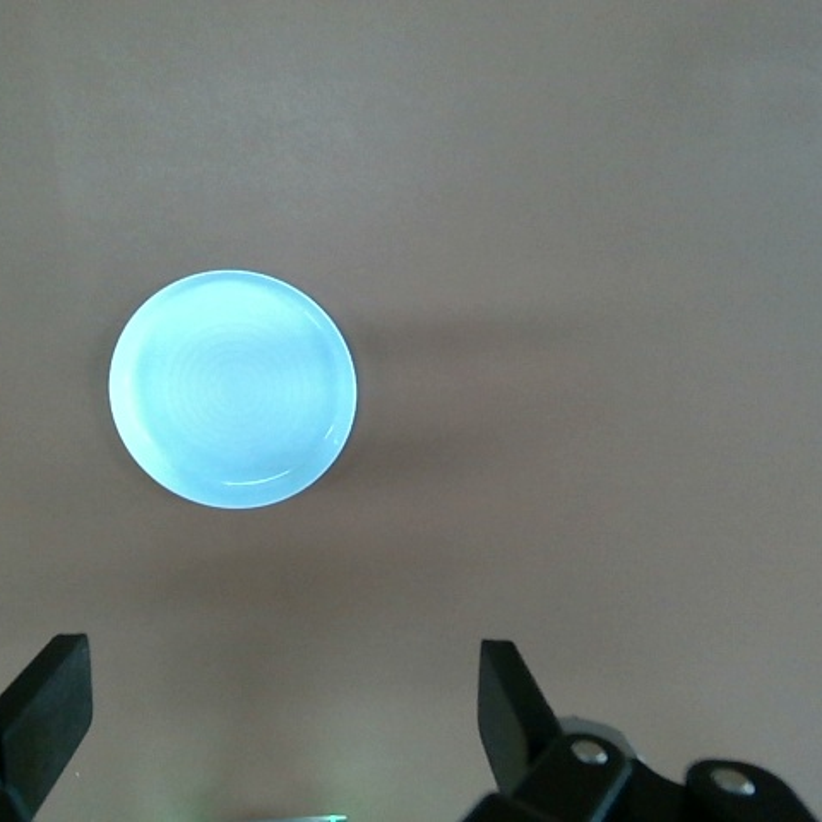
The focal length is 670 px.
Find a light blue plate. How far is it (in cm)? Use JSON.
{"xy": [233, 381], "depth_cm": 50.6}
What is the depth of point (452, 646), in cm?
58.4
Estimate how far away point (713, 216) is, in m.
0.491
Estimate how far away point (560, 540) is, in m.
0.560
